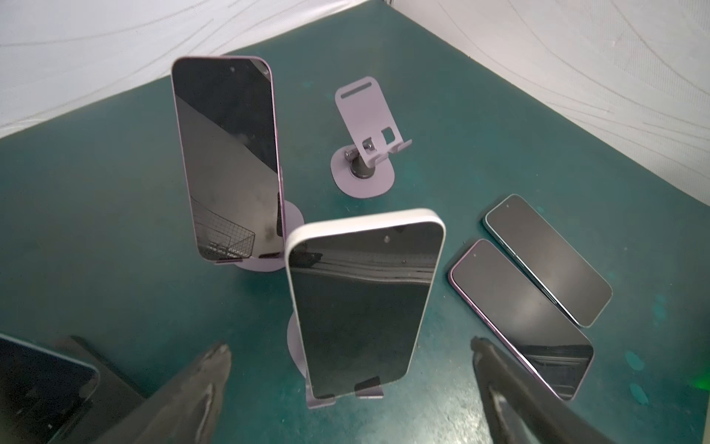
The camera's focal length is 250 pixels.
With the gripper at the image centre, which of its sides is less likely to bump the purple-edged phone, left or right? right
If I draw an arrow from the purple-edged phone to the gripper, does it point right or left? right
